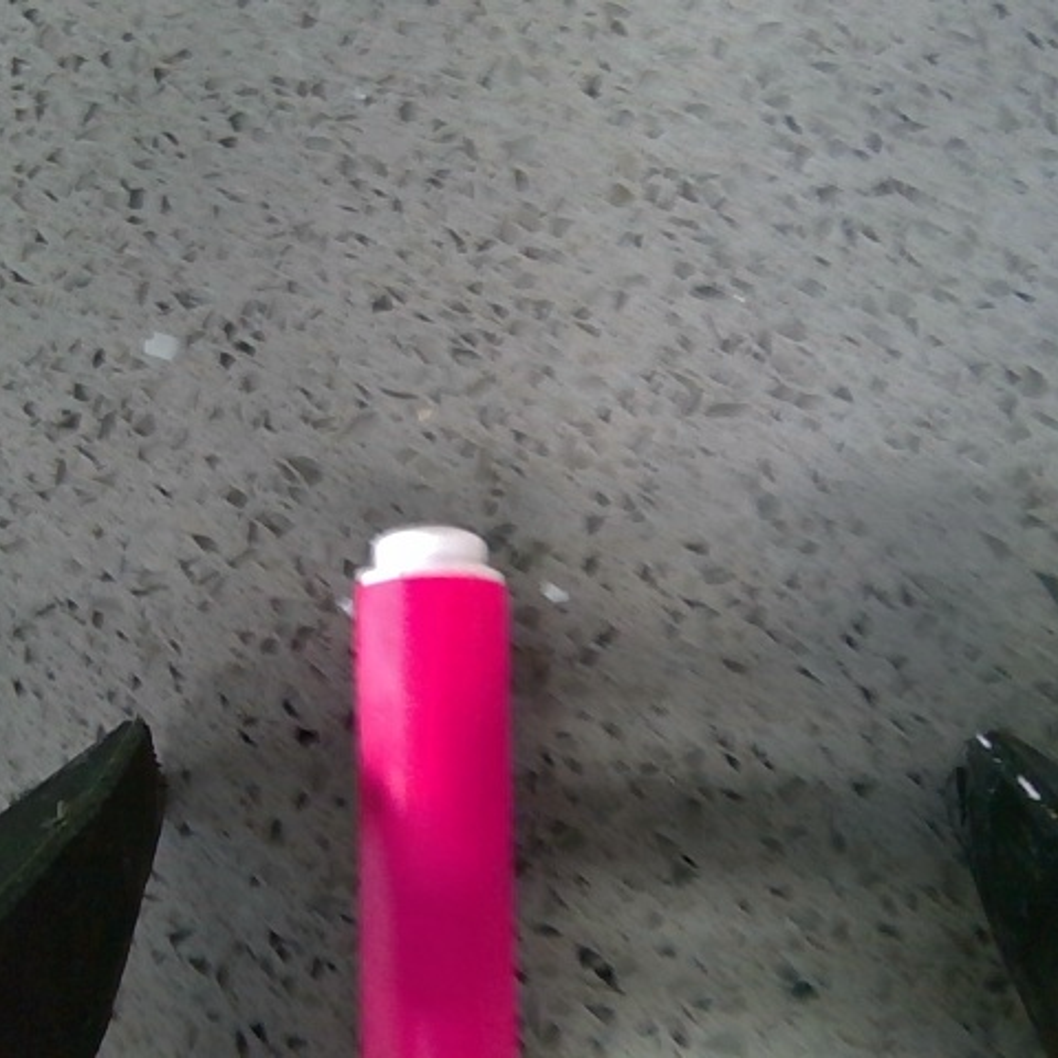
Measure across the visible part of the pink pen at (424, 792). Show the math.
Real size: about 1.6 cm
Edge pixels: (360, 794), (510, 791)
Size in the image = sqrt((510 - 360)^2 + (794 - 791)^2) = 150 px
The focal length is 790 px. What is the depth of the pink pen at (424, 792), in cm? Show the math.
Distance from the camera = focal length * real size / size in the image = 790 * 1.6 / 150 = 8.4 cm
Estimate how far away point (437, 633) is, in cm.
8.5
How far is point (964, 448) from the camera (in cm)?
10.1
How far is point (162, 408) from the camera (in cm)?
10.6
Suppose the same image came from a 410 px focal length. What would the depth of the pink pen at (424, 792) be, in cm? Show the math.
Distance from the camera = focal length * real size / size in the image = 410 * 1.6 / 150 = 4.4 cm
